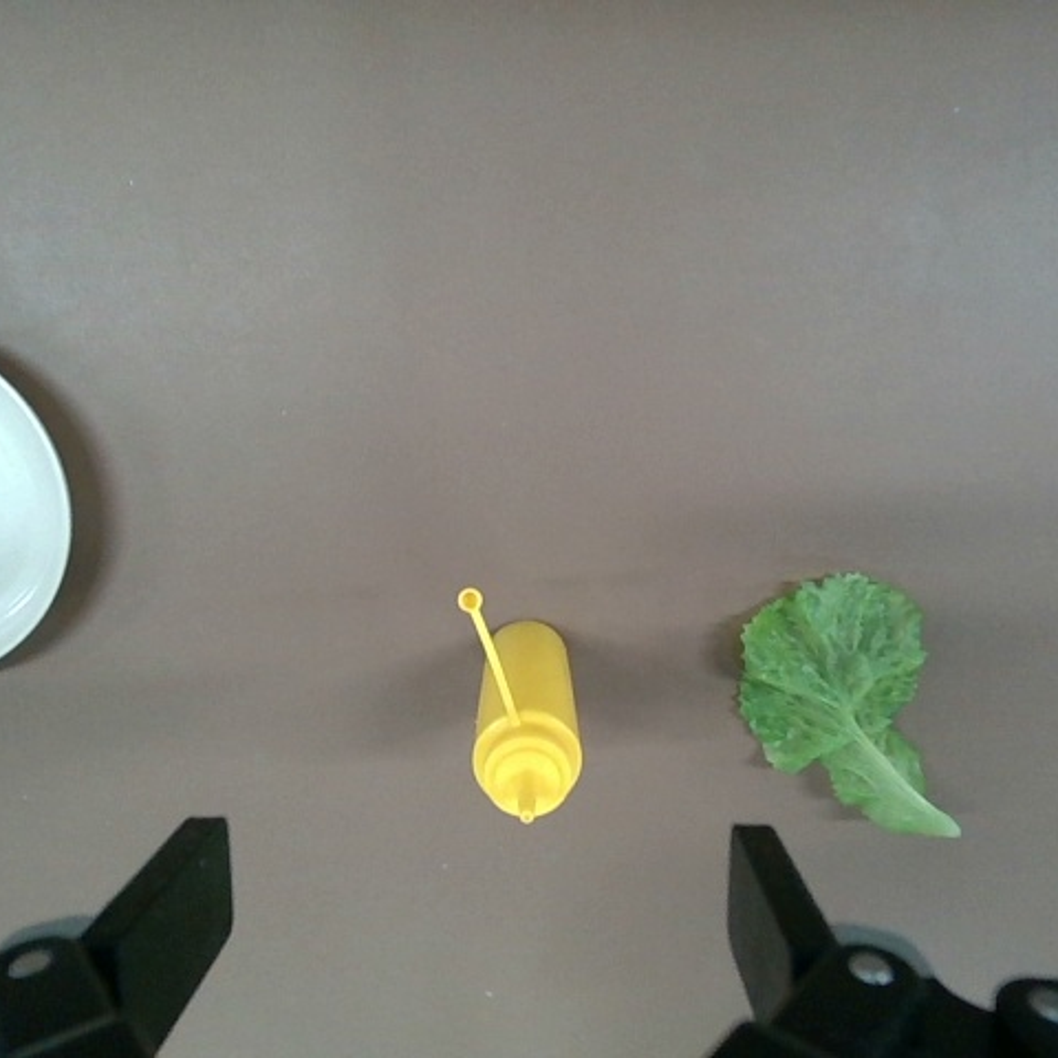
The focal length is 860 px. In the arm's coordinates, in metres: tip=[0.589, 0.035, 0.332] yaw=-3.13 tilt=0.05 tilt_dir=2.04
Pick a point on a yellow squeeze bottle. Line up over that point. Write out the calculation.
Yellow squeeze bottle: pixel (525, 728)
Where the gripper would land: (505, 544)
Gap right in the image ~ 0.009 m
Gap up in the image ~ -0.056 m
Image right, in the arm's axes = (cos(yaw), sin(yaw)) = (cos(-3.13), sin(-3.13)) = (-1.000, -0.012)
Image up, in the arm's axes = (-sin(yaw), cos(yaw)) = (0.012, -1.000)
Move = gap right * image right + gap up * image up = 0.009 * (-1.000, -0.012) + (-0.056) * (0.012, -1.000) = (-0.010, 0.056) m
New position = tip + move = (0.589, 0.035) + (-0.010, 0.056) = (0.579, 0.091) m
Length of the move = sqrt((-0.010)**2 + 0.056**2) = 0.057 m
Lined up to begin with (within 0.02 m)? 0.057 >= 0.02, so no
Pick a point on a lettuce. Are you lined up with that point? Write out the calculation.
Lettuce: pixel (834, 655)
Where the gripper would land: (505, 544)
Gap right in the image ~ 0.188 m
Gap up in the image ~ -0.065 m
Image right, in the arm's axes = (cos(yaw), sin(yaw)) = (cos(-3.13), sin(-3.13)) = (-1.000, -0.012)
Image up, in the arm's axes = (-sin(yaw), cos(yaw)) = (0.012, -1.000)
Move = gap right * image right + gap up * image up = 0.188 * (-1.000, -0.012) + (-0.065) * (0.012, -1.000) = (-0.189, 0.063) m
New position = tip + move = (0.589, 0.035) + (-0.189, 0.063) = (0.400, 0.098) m
Length of the move = sqrt((-0.189)**2 + 0.063**2) = 0.199 m
Lined up (within 0.02 m)? 0.199 >= 0.02, so no
